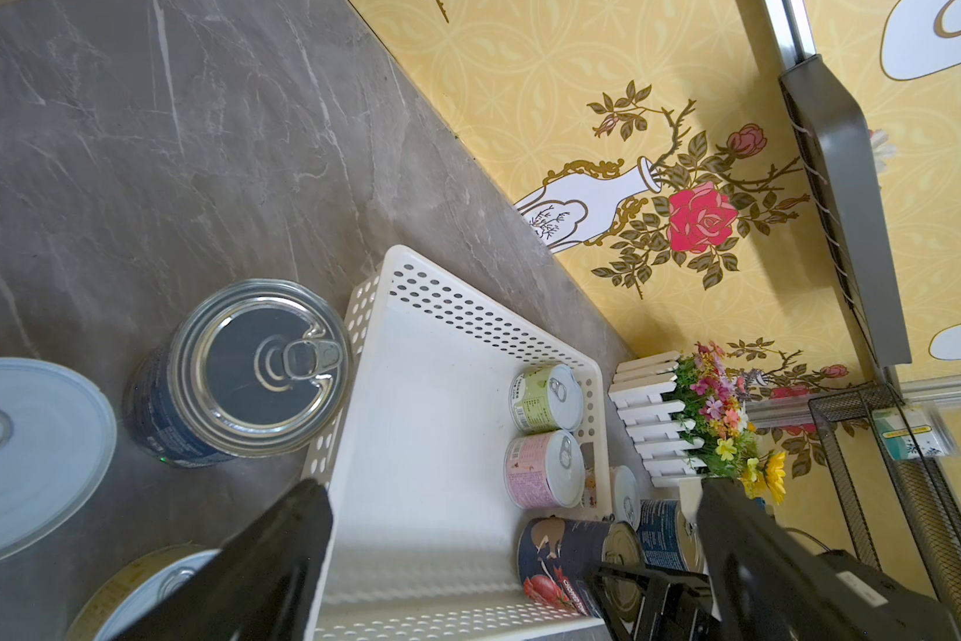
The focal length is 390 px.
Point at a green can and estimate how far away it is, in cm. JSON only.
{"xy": [542, 399], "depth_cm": 46.5}
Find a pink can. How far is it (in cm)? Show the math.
Location: (542, 468)
Endpoints: (505, 471), (584, 467)
Size in the image = √((584 − 505)² + (471 − 467)²) = 79 px
Actual size ≈ 9.3 cm
Distance from the camera = focal length × actual size / size in the image = 390 × 9.3 / 79 = 45.9 cm
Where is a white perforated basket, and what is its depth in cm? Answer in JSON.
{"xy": [447, 282], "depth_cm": 38.3}
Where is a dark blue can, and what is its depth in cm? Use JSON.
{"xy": [238, 371], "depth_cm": 19.1}
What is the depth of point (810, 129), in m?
0.387
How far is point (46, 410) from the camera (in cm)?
17.1
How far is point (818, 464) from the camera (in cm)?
79.0
